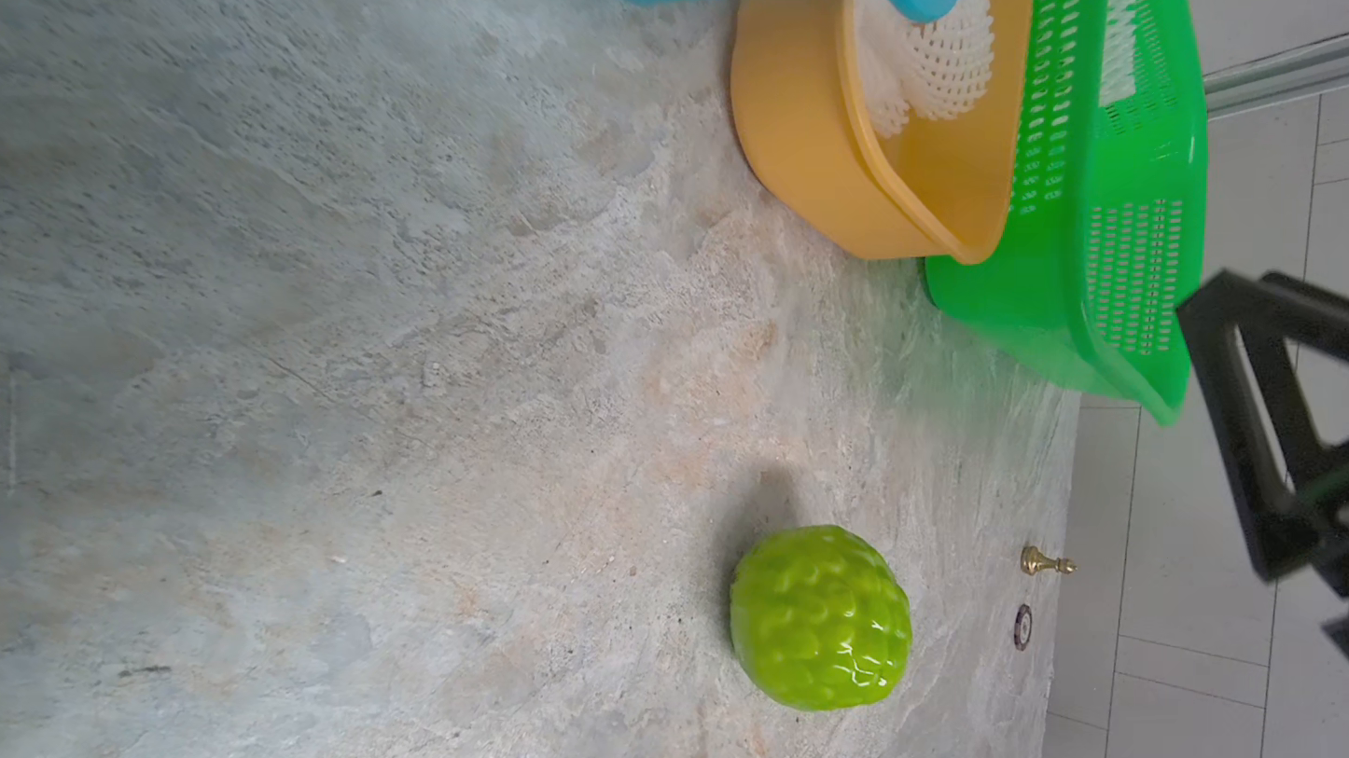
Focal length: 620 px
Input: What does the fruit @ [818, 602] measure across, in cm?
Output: That'd be about 7.0 cm.
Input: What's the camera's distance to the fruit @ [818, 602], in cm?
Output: Maybe 23.8 cm.
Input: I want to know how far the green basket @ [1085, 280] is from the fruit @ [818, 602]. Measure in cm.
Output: Looks like 20.8 cm.
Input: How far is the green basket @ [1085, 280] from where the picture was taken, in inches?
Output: I'd estimate 12.0 in.
